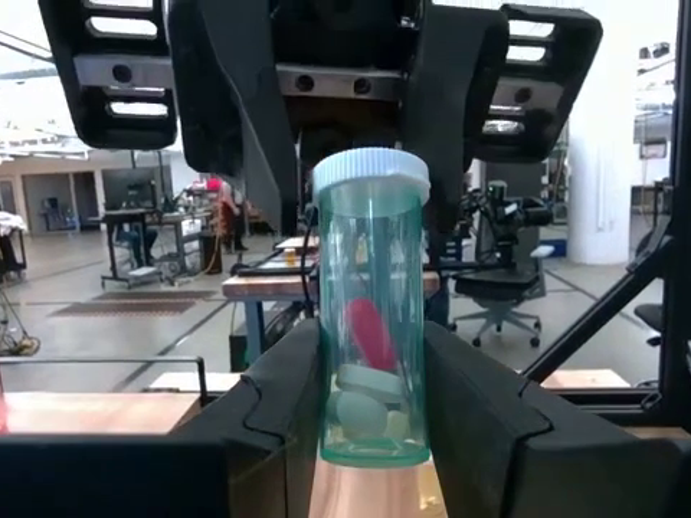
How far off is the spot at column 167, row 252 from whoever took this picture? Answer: 18.3 feet
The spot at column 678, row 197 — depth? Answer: 1.8 feet
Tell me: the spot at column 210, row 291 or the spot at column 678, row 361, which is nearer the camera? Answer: the spot at column 678, row 361
